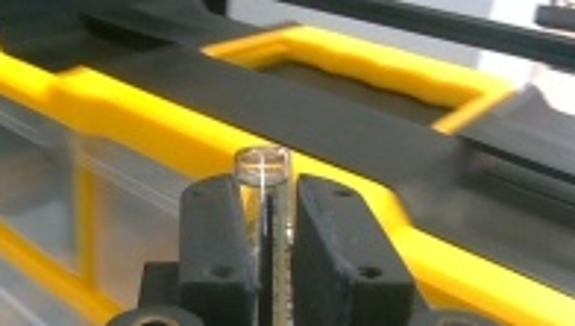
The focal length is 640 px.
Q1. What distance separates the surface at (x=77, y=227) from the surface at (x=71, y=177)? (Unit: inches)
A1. About 1 in.

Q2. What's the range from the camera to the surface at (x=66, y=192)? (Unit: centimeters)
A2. About 26 cm.

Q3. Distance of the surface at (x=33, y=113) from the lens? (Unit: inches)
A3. About 9 in.

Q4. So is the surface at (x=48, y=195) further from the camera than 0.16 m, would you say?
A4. Yes.

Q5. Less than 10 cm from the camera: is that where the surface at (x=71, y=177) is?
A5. No.

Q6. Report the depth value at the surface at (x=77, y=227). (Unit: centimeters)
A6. About 25 cm.

